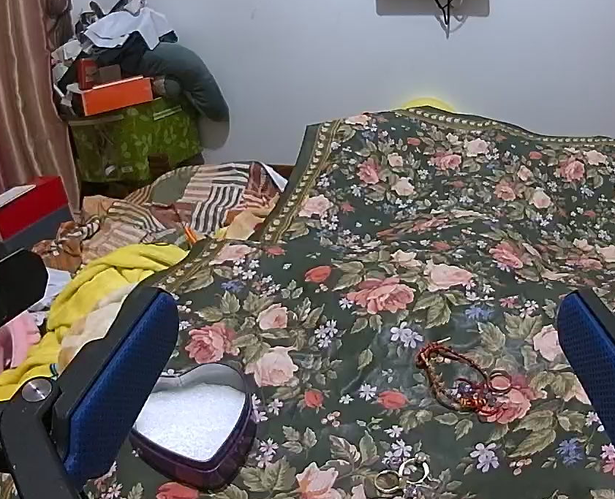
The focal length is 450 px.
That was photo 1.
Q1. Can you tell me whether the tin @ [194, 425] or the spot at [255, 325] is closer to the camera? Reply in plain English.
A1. Of the tin @ [194, 425] and the spot at [255, 325], the lower depth value goes to the tin @ [194, 425].

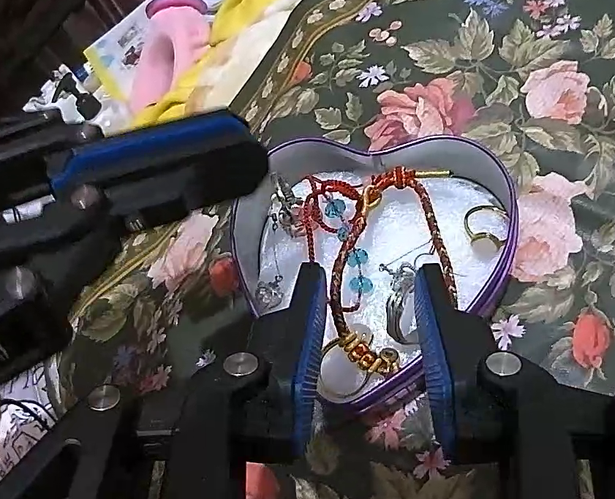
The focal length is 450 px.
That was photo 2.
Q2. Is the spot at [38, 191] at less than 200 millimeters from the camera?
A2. Yes

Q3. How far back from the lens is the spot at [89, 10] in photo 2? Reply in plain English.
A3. The photo places the spot at [89, 10] in photo 2 at a depth of 1352 millimeters.

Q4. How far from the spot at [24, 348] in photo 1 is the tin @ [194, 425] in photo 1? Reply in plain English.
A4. The estimated distance from the spot at [24, 348] in photo 1 to the tin @ [194, 425] in photo 1 is 467 millimeters.

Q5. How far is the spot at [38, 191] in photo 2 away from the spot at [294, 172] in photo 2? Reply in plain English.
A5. The straight-line distance between the spot at [38, 191] in photo 2 and the spot at [294, 172] in photo 2 is 97 millimeters.

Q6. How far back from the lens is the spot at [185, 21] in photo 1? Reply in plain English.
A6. The spot at [185, 21] in photo 1 is at a depth of 1779 millimeters.

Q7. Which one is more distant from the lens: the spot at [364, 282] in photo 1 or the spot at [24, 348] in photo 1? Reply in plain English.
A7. Comparing the spot at [24, 348] in photo 1 and the spot at [364, 282] in photo 1, the more distant object is the spot at [24, 348] in photo 1.

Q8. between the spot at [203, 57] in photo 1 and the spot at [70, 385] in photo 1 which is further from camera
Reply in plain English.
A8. As for the spot at [203, 57] in photo 1 and the spot at [70, 385] in photo 1, the farther away is the spot at [203, 57] in photo 1.

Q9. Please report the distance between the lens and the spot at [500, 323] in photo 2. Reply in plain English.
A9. The depth of the spot at [500, 323] in photo 2 is 151 millimeters.

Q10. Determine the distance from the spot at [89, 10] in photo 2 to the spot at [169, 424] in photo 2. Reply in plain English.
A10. In the real scene, the spot at [89, 10] in photo 2 and the spot at [169, 424] in photo 2 are separated by 1736 millimeters, point to point.

